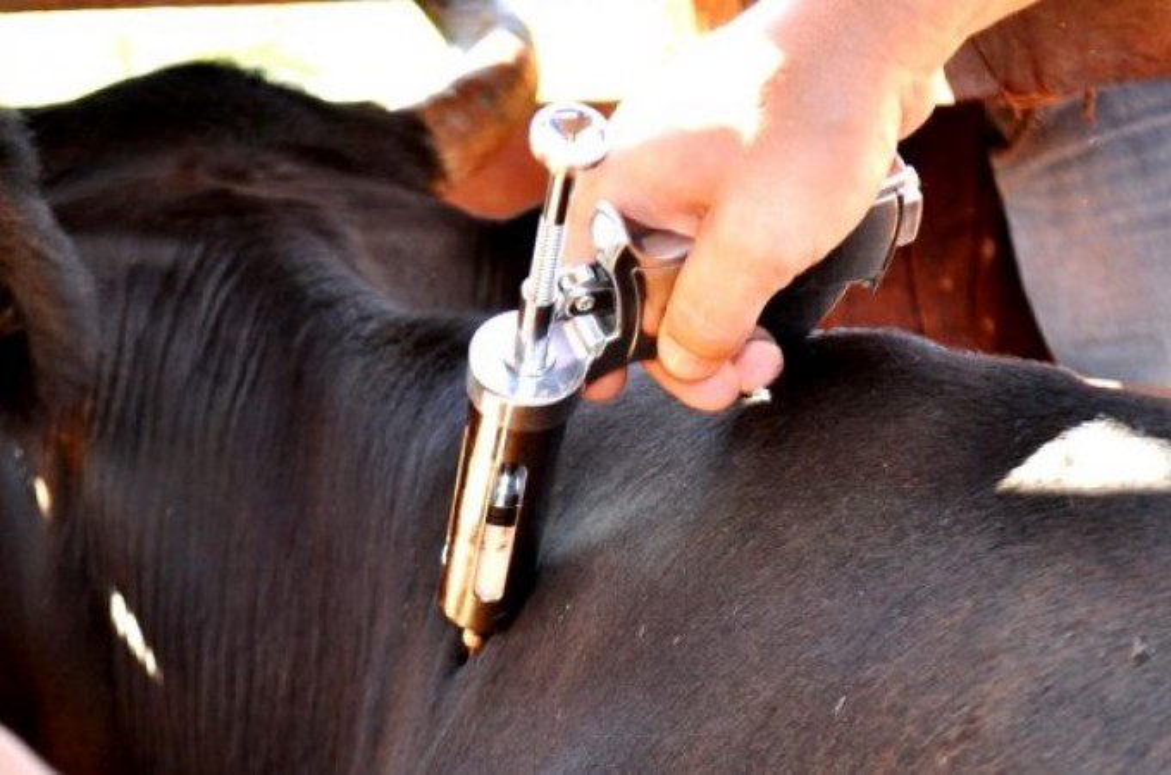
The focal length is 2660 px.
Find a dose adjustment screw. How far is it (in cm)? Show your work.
Location: (567, 136)
Opposite edges: (529, 135), (605, 140)
Size in pixels = √((605 − 529)² + (140 − 135)²) = 76 px
Real size ≈ 2.3 cm
Distance from the camera = focal length × real size / size in pixels = 2660 × 2.3 / 76 = 80.5 cm
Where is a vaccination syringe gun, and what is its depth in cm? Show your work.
Location: (584, 352)
Opposite edges: (439, 605), (899, 166)
Size in pixels = √((899 − 439)² + (605 − 166)²) = 636 px
Real size ≈ 20.6 cm
Distance from the camera = focal length × real size / size in pixels = 2660 × 20.6 / 636 = 86.2 cm
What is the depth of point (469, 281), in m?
1.209
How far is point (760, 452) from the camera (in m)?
0.953
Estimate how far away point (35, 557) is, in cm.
113.5
